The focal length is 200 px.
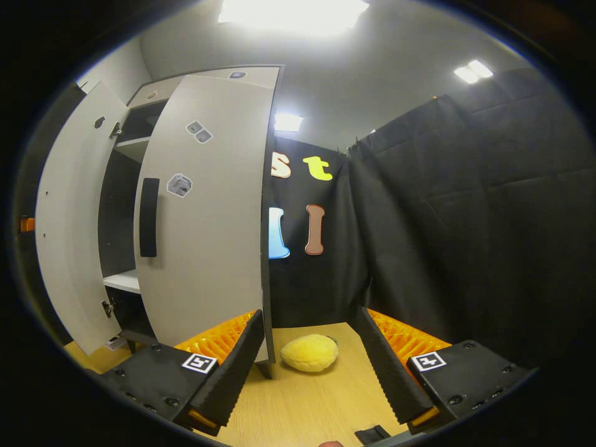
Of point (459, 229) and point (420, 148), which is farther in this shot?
point (420, 148)

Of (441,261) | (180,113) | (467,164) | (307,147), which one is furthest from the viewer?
(307,147)

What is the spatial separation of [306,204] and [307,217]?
86 mm

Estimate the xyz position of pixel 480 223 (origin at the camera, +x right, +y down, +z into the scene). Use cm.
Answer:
(69.5, -0.8, 51.9)

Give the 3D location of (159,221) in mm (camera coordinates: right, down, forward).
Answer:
(-228, -6, 270)

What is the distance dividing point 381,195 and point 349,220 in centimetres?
27.3

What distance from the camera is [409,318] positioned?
77.0 cm

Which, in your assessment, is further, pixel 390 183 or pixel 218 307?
pixel 390 183

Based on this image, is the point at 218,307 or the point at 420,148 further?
the point at 420,148

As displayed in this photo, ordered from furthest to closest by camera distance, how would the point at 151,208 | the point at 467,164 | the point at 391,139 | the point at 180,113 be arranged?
the point at 391,139 > the point at 467,164 > the point at 180,113 > the point at 151,208

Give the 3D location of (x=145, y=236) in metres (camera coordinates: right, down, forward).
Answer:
(-0.205, 0.017, 0.208)

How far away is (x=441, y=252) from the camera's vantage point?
2.261ft

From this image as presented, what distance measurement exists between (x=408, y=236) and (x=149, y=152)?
1.04m

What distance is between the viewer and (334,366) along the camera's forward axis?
1.688 feet

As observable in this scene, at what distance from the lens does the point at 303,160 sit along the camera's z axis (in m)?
1.19

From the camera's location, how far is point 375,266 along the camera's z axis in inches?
40.18

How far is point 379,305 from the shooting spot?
3.155ft

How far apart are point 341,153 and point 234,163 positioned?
118.4 centimetres

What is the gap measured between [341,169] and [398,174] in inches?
18.50

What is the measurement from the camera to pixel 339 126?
1.48m

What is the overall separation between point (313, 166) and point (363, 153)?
36.8cm

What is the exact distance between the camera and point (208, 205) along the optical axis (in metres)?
0.32

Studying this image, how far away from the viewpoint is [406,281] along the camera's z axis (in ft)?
2.77
